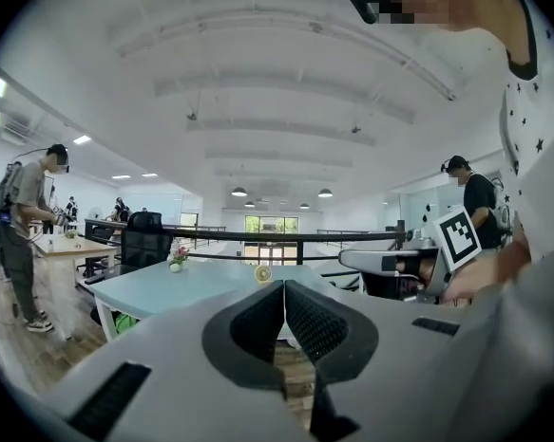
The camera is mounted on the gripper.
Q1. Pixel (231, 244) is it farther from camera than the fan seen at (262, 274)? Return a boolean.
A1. True

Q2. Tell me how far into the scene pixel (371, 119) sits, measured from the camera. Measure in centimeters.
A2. 255.2 centimeters

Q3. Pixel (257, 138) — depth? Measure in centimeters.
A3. 379.1 centimeters

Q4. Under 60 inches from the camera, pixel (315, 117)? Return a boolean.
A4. False

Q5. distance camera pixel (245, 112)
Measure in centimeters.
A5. 275.7 centimeters

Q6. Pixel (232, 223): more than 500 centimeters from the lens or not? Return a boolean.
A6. True

